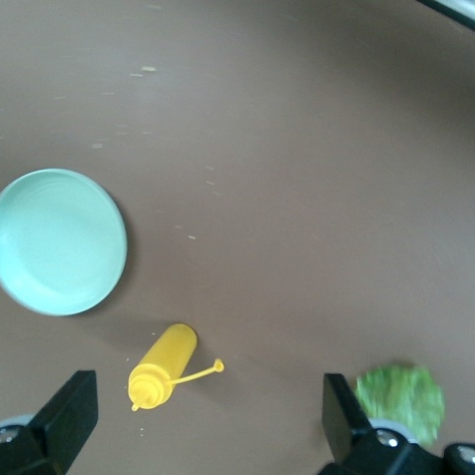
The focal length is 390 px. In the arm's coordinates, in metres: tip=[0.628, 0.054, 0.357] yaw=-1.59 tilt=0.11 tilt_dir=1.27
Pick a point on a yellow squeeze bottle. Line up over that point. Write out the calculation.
Yellow squeeze bottle: pixel (155, 376)
Going straight down, the gripper lands at: (257, 262)
Error right in the image ≈ -0.098 m
Error up in the image ≈ -0.097 m
Image right, in the arm's axes = (cos(yaw), sin(yaw)) = (cos(-1.59), sin(-1.59)) = (-0.019, -1.000)
Image up, in the arm's axes = (-sin(yaw), cos(yaw)) = (1.000, -0.019)
Move = error right × image right + error up × image up = -0.098 × (-0.019, -1.000) + (-0.097) × (1.000, -0.019) = (-0.095, 0.100) m
New position = tip + move = (0.628, 0.054) + (-0.095, 0.100) = (0.533, 0.154) m
Length of the move = √((-0.095)² + 0.100²) = 0.138 m
Lined up already (within 0.02 m)? 0.138 ≥ 0.02, so no
